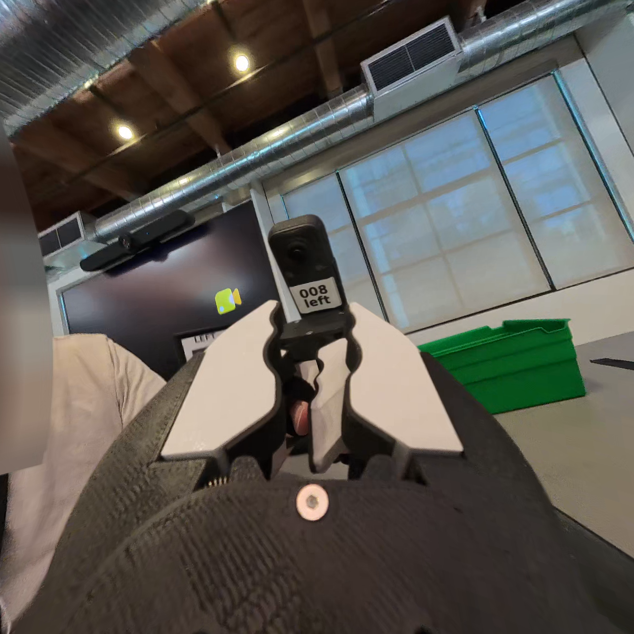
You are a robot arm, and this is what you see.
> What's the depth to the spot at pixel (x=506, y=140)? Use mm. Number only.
2701
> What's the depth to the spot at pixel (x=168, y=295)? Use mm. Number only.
1731
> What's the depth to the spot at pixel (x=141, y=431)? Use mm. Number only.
67
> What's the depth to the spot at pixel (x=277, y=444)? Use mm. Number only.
77
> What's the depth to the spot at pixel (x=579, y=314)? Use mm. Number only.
2418
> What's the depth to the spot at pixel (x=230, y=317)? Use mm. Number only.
1614
